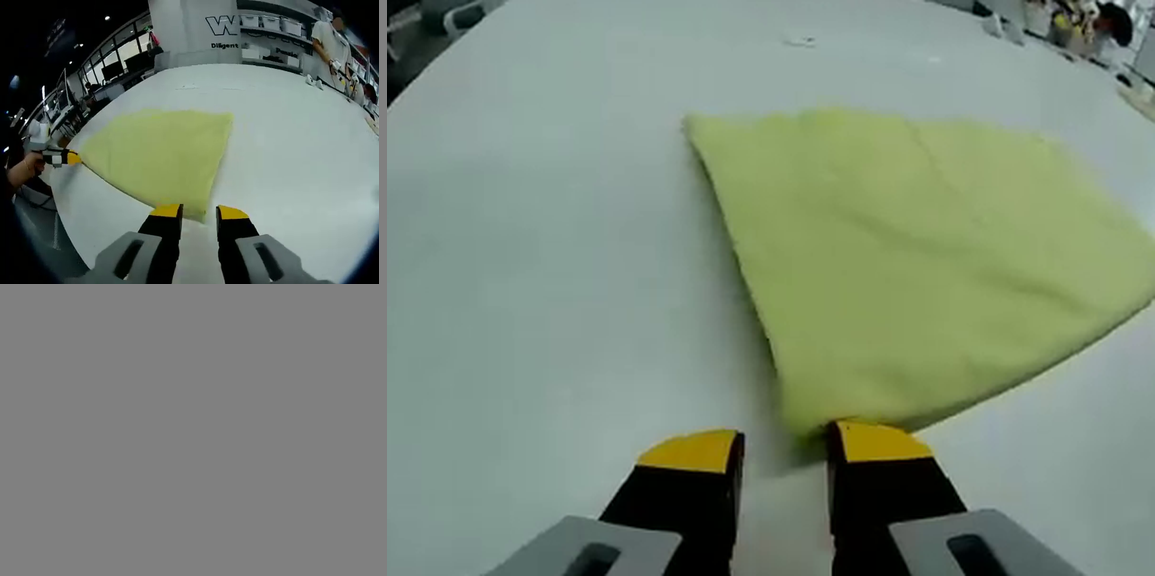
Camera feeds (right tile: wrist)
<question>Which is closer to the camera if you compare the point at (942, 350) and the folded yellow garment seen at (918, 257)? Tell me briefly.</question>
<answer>the point at (942, 350)</answer>
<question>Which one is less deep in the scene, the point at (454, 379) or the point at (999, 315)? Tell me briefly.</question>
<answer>That's the point at (454, 379).</answer>
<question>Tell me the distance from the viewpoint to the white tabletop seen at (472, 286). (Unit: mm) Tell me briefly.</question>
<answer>148 mm from the camera.</answer>
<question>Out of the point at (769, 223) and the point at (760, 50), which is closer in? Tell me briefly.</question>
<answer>Closer: the point at (769, 223)</answer>
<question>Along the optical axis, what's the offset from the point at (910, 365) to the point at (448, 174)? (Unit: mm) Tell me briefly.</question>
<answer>About 43 mm.</answer>
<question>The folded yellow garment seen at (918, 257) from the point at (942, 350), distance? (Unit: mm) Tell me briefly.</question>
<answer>Around 52 mm, point to point.</answer>
